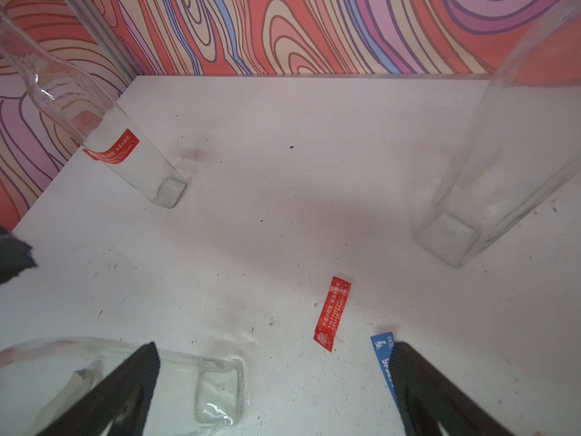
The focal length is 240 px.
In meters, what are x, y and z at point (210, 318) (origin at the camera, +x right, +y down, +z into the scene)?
(-0.099, 0.115, 0.295)

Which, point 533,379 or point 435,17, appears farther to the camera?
point 435,17

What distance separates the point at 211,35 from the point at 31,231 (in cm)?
51.0

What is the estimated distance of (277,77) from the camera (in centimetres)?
48.4

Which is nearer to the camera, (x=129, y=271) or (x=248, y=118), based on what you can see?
(x=129, y=271)

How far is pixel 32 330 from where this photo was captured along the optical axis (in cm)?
34.1

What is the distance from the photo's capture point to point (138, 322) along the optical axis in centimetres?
31.2

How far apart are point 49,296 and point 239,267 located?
31.8cm

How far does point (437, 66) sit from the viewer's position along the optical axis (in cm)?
40.9

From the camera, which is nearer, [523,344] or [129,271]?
[523,344]

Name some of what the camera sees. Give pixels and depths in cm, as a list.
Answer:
- loose red label [333,313]: 26.9 cm
- stuck red label [113,148]: 28.4 cm

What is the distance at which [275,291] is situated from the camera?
0.293m

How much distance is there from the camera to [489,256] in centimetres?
26.3

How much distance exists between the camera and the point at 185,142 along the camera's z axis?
0.458m

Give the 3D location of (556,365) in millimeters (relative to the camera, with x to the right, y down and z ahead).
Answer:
(219, 114, 217)

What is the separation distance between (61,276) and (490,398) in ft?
1.855

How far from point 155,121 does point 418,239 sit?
53.7 centimetres

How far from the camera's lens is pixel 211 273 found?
0.323m
